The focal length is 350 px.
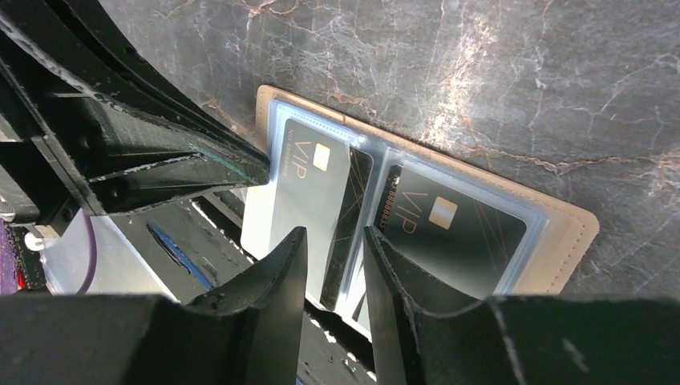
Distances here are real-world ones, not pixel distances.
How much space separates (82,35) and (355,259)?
147mm

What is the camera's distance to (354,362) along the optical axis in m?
0.195

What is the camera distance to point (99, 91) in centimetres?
12.8

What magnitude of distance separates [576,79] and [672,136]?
0.028 metres

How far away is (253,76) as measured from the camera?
187 millimetres

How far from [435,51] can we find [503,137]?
0.129 ft

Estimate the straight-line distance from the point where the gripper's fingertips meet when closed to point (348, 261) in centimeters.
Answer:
2.3

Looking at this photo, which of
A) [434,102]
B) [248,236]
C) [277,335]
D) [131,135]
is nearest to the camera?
[277,335]

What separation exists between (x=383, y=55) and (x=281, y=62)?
0.193 feet

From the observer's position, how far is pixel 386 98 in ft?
0.466

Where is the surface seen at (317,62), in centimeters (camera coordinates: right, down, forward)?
(-1.0, -6.0, 15.9)

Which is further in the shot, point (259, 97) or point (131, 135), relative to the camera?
point (259, 97)

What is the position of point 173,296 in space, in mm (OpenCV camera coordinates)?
(-155, 96, 324)

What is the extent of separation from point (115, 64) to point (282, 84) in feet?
0.239

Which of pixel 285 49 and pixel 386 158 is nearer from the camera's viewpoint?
pixel 386 158

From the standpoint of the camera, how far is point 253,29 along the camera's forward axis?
0.587 feet

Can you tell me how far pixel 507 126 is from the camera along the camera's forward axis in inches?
4.59

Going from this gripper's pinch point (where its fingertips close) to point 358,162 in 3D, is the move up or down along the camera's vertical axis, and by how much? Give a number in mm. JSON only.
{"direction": "up", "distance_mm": 31}

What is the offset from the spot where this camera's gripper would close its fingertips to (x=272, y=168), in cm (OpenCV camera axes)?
(-3.4, -3.1, 3.4)

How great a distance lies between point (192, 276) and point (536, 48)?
281 mm

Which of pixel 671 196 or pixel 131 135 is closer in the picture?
pixel 671 196

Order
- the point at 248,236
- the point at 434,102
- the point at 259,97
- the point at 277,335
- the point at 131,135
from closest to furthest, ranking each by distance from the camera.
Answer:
1. the point at 277,335
2. the point at 434,102
3. the point at 131,135
4. the point at 259,97
5. the point at 248,236

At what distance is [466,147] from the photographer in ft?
0.416

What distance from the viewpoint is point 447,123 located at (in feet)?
0.422

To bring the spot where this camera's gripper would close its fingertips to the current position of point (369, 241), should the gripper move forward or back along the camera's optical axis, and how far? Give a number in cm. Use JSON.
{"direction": "back", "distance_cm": 2.7}

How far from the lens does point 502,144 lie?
0.119 m

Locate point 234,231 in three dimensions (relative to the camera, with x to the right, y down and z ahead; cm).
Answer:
(-7.3, 2.6, 24.3)
